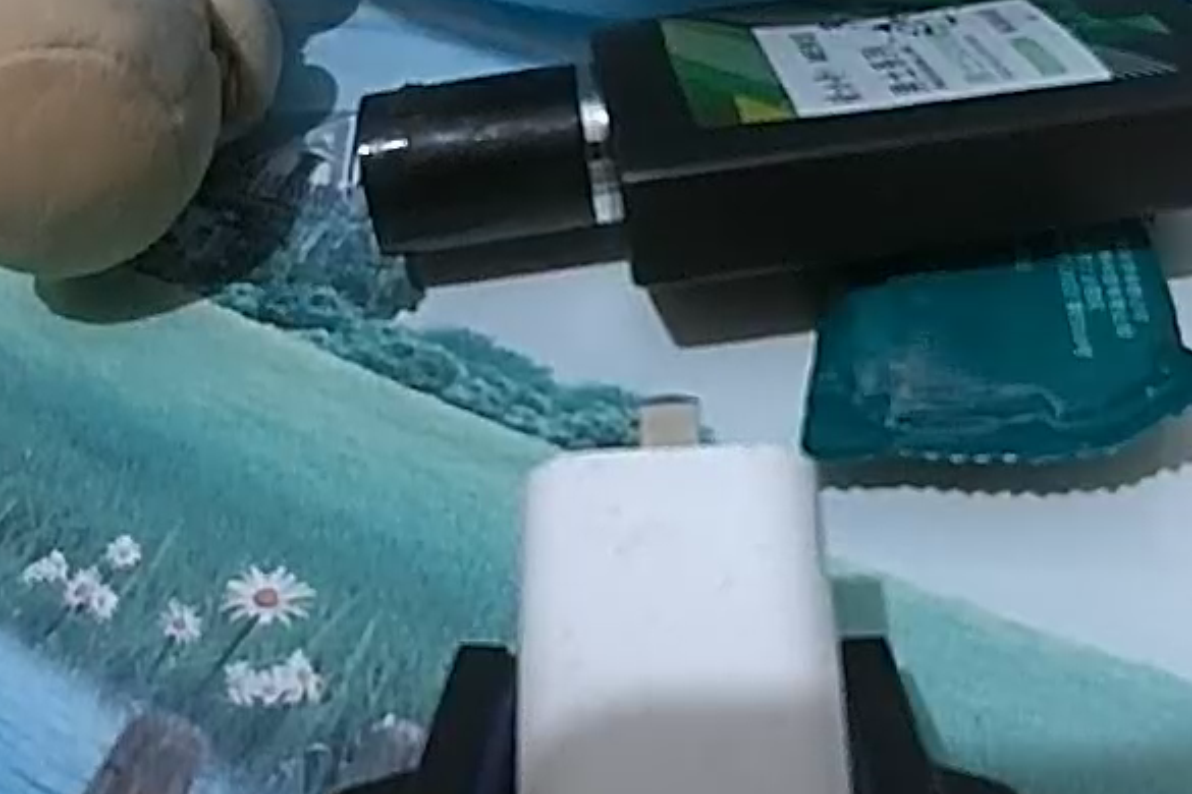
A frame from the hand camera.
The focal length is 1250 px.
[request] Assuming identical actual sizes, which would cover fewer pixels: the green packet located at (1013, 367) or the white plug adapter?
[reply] the green packet
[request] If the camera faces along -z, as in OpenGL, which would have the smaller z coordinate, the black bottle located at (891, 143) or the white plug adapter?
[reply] the black bottle
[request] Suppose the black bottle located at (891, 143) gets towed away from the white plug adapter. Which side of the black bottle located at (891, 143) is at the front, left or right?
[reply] right
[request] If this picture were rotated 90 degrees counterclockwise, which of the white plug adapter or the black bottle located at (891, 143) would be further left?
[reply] the black bottle
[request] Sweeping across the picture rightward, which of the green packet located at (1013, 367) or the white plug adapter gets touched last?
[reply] the green packet
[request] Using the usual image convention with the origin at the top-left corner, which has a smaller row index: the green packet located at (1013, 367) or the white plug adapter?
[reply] the green packet
